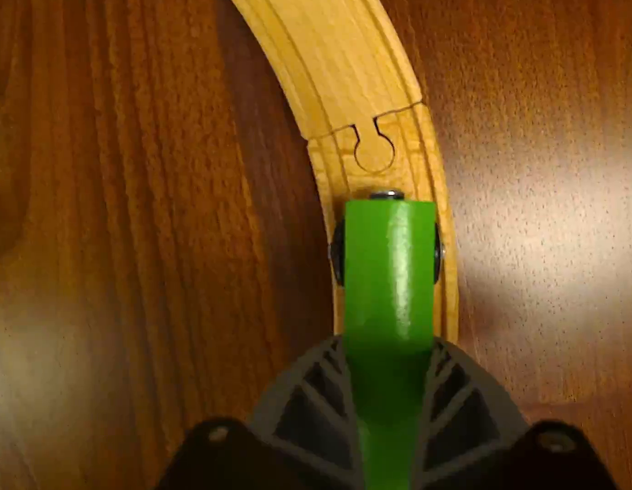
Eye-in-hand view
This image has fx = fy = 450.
Depth to pixel (496, 150), please. Report lengths in m. Digits only.
=> 0.141
Depth to the green train at (386, 278), please. Report lengths in m. Digits only.
=> 0.115
Depth to pixel (309, 303), please. Report lengths in m. Digits only.
=> 0.157
Depth to pixel (172, 252), please. Report lengths in m. Digits only.
=> 0.165
Depth to pixel (428, 394), please. Report lengths in m. Digits only.
=> 0.095
Depth to pixel (380, 387), please. Report lengths in m. Digits only.
=> 0.116
What distance separates pixel (141, 258) from the camera? Report lengths in m. Digits only.
=> 0.167
Would pixel (203, 390) be more than 0.1 m from the camera in this shot?
=> yes
